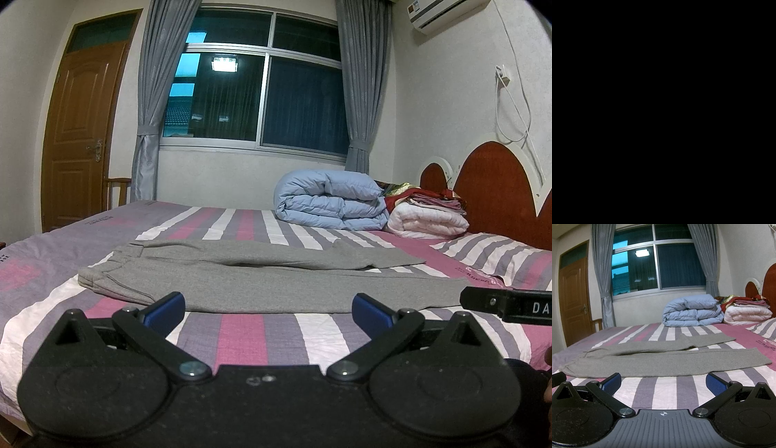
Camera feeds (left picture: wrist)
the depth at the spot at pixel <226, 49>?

The spot at pixel <226, 49> sits about 1.73 metres away.

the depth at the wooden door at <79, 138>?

The wooden door at <79, 138> sits about 1.60 metres away.

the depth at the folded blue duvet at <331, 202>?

The folded blue duvet at <331, 202> sits about 1.14 metres away.

